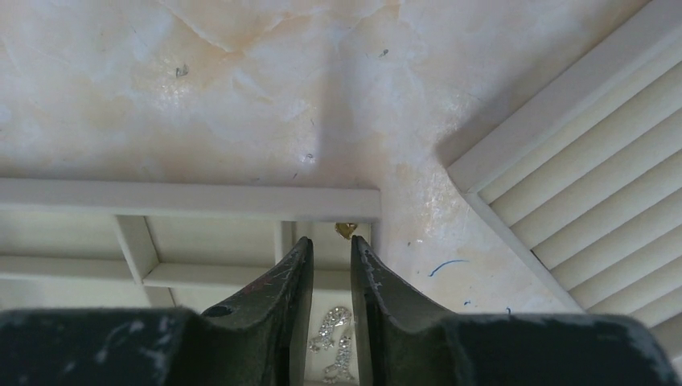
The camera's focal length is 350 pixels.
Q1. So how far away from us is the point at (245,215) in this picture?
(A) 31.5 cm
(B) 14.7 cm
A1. (B) 14.7 cm

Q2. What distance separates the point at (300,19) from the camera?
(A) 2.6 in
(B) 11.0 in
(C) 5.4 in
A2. (C) 5.4 in

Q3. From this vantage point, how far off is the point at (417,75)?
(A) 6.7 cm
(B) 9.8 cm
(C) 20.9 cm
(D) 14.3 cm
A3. (D) 14.3 cm

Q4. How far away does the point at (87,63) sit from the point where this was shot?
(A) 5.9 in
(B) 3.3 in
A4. (A) 5.9 in

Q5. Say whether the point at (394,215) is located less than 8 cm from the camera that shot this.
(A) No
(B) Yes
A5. (A) No

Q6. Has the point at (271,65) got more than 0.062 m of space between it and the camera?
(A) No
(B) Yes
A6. (B) Yes

